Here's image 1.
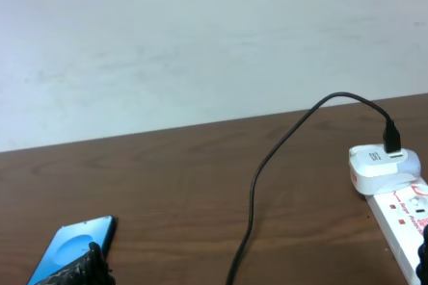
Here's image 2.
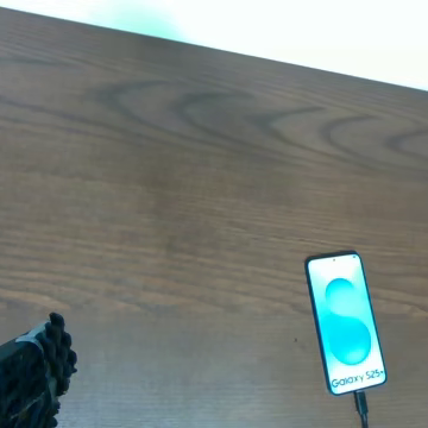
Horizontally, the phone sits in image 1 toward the left.
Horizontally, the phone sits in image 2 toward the right.
